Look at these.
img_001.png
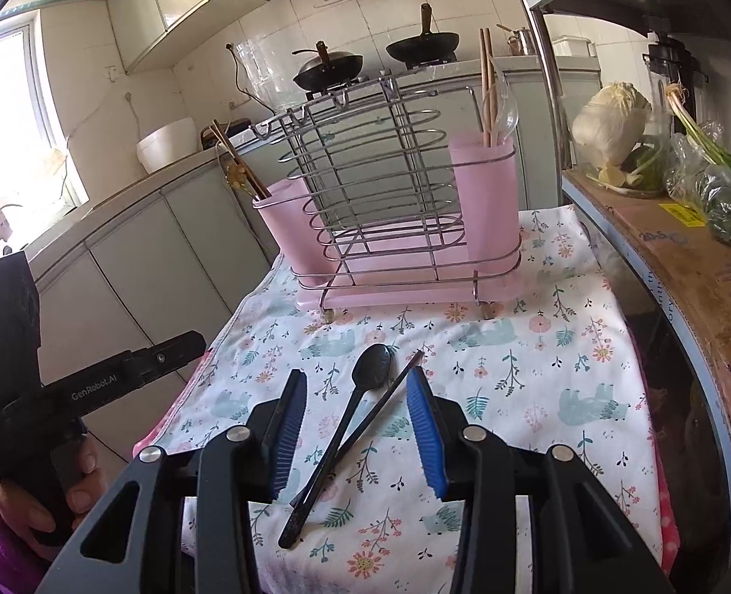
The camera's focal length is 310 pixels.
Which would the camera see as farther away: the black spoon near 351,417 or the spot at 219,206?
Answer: the spot at 219,206
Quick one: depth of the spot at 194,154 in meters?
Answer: 1.028 m
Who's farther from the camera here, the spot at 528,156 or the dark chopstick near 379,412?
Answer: the spot at 528,156
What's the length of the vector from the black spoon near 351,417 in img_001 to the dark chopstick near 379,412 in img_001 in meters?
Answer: 0.025 m
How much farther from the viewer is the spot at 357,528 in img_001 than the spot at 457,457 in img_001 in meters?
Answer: 0.098 m
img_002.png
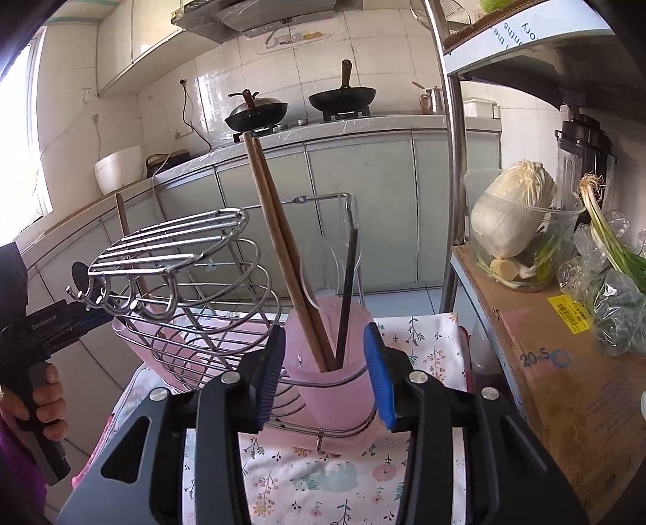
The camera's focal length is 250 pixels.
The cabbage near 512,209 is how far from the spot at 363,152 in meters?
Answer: 0.653 m
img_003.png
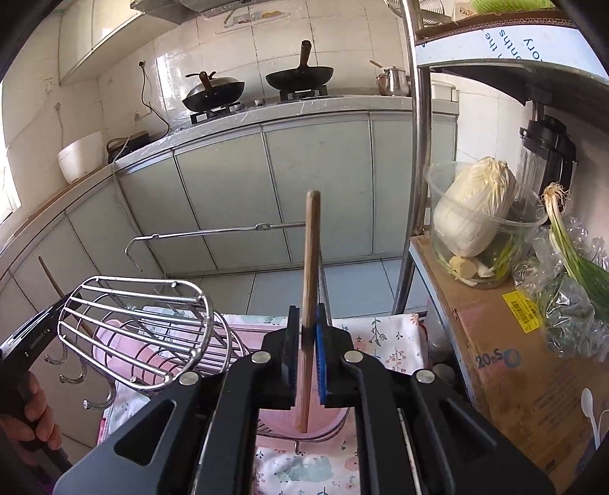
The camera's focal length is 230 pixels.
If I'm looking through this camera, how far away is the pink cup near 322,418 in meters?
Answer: 0.116 m
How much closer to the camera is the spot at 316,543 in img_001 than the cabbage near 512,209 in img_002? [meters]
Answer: 0.121 m
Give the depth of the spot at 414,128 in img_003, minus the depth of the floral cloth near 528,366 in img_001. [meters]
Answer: 0.121 m
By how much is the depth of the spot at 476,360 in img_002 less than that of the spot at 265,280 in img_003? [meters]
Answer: 0.695 m
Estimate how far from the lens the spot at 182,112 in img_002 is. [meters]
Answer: 1.263 m
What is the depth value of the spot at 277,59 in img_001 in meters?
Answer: 1.265 m
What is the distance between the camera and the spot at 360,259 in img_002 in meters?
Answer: 1.066 m
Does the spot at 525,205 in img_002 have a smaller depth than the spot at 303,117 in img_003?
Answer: yes
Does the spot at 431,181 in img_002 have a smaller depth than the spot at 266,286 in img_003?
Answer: yes
